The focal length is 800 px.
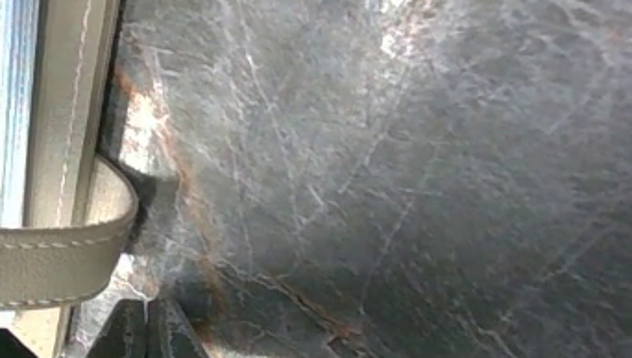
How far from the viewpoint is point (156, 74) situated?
0.410ft

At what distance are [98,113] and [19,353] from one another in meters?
0.105

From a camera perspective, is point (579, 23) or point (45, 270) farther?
point (45, 270)

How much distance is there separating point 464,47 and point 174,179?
0.056 m

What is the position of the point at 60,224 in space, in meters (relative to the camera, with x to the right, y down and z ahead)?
(-0.046, 0.008, 0.140)

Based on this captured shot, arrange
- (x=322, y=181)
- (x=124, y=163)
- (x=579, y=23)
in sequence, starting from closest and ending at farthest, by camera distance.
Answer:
(x=579, y=23)
(x=322, y=181)
(x=124, y=163)

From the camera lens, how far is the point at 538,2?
3.55 inches

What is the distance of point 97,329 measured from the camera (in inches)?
6.46

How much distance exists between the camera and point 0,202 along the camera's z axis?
0.464 ft

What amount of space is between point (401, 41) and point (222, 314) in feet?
0.202

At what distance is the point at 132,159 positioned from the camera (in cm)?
13.6

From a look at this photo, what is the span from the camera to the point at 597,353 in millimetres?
103

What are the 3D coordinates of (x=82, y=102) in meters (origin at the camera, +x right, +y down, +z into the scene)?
(-0.038, -0.013, 0.126)

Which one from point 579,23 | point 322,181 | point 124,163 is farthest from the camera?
point 124,163

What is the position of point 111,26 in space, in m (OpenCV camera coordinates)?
(-0.032, -0.024, 0.123)

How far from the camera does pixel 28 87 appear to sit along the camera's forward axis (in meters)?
0.126

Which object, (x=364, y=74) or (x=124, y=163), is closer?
(x=364, y=74)

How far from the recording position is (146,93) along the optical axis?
12.8 centimetres

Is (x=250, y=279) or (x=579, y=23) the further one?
(x=250, y=279)

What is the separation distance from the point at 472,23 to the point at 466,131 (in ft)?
0.043

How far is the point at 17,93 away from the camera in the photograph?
126mm

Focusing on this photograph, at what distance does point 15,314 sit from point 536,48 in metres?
0.132

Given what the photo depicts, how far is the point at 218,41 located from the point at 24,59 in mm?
33
